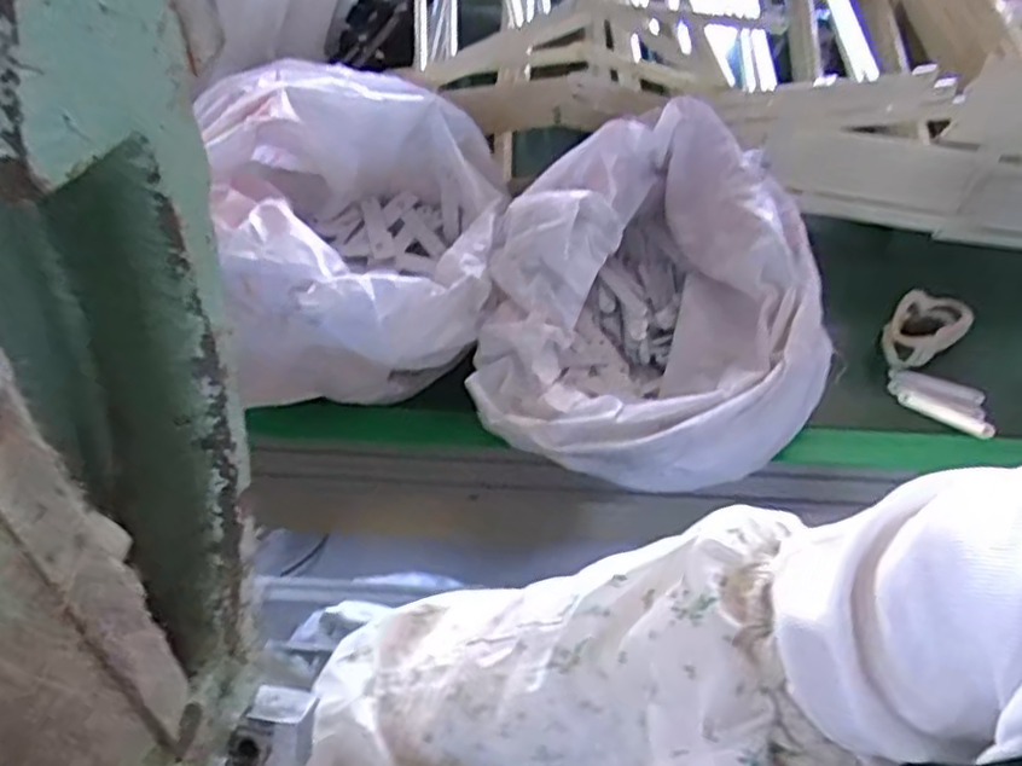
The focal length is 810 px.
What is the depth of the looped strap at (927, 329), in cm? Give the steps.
Edges: (882, 329), (970, 329)
Real size ≈ 9.0 cm
Size in the image = 970 − 882 = 88 px
Distance = focal length × real size / size in the image = 810 × 9.0 / 88 = 82.8 cm
